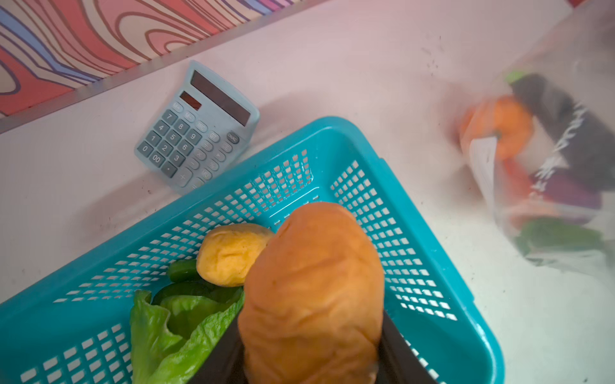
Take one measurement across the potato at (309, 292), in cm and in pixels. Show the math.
Real span ≈ 4.9 cm
Opposite edges: (245, 292), (383, 292)
Apparent span = 383 - 245 = 138 px
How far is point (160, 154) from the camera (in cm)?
28.6
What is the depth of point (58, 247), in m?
0.272
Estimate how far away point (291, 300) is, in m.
0.065
